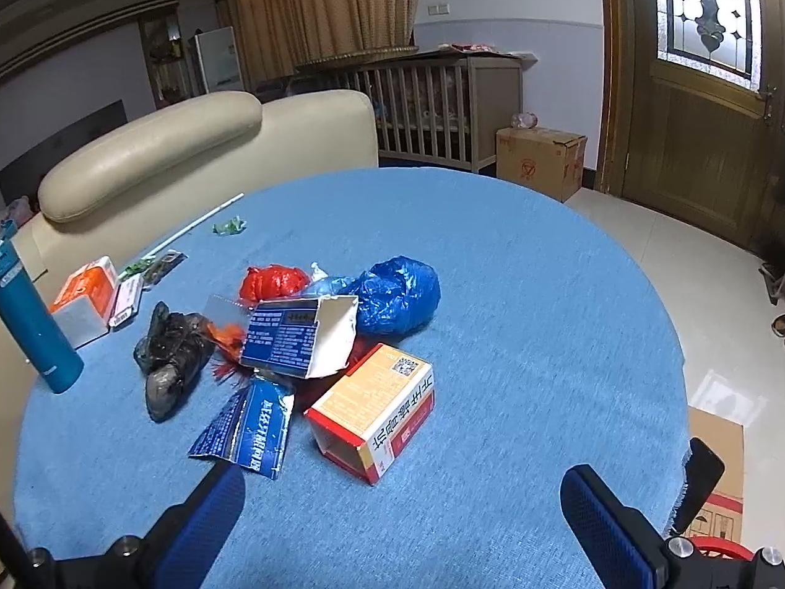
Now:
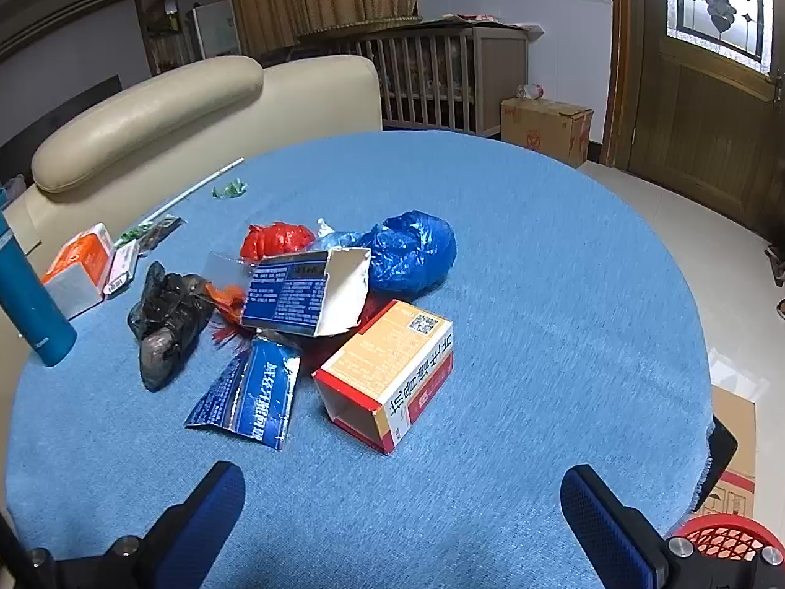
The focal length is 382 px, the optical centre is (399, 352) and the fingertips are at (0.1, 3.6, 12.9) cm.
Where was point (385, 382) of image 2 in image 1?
[369, 420]
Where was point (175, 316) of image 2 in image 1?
[179, 353]
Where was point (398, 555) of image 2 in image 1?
[381, 576]
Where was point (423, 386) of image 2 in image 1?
[405, 423]
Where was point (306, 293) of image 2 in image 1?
[299, 338]
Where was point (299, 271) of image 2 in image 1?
[293, 317]
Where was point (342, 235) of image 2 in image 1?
[333, 280]
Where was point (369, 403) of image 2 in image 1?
[354, 439]
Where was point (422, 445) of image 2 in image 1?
[405, 476]
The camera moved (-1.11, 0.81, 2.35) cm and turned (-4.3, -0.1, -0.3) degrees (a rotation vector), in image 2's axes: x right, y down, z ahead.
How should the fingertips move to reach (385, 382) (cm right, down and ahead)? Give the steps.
Same point in image 1: (369, 420)
Lens distortion: too large to triangulate
Depth by eye ~ 21.5 cm
Right of the camera = (x - centre x) * depth / focal length = (385 - 399) * 21.5 / 382 = -0.8 cm
Down from the camera = (y - centre y) * depth / focal length = (382 - 352) * 21.5 / 382 = 1.7 cm
Offset = (right, down, depth) - fingertips = (-0.8, 1.7, 21.5) - (0.1, 3.6, 12.9) = (-0.9, -1.9, 8.6) cm
If I closed now, would that point be between the fingertips? no
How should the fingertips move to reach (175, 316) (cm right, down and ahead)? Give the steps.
Same point in image 1: (179, 353)
Lens distortion: too large to triangulate
Depth by eye ~ 28.4 cm
Right of the camera ~ -19.1 cm
Down from the camera ~ -3.1 cm
Offset = (right, down, depth) - fingertips = (-19.1, -3.1, 28.4) - (0.1, 3.6, 12.9) = (-19.2, -6.7, 15.5) cm
If I closed now, would that point be between the fingertips? no
